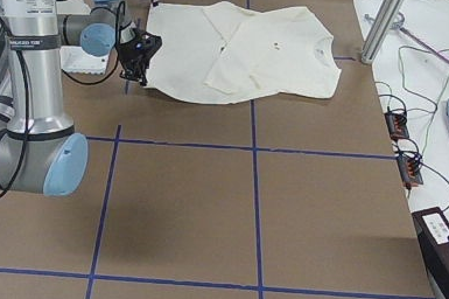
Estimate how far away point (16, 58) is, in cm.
69.7
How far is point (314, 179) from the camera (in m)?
1.181
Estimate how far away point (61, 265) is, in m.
1.036
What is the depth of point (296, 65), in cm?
144.0
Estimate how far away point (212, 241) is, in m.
1.075
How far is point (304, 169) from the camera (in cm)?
119.8
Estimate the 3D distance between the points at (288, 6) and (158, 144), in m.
0.785
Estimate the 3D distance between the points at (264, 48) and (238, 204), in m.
0.613
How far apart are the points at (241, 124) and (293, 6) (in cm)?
59.1
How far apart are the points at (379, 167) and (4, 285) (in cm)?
102.5
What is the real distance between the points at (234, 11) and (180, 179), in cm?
76.1
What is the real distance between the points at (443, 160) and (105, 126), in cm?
105.2
